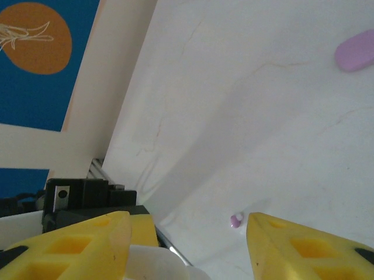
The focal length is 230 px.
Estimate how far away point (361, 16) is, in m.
0.32
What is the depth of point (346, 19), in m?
0.33
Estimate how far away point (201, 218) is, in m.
0.45
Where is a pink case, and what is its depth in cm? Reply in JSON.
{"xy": [355, 51], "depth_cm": 29.8}
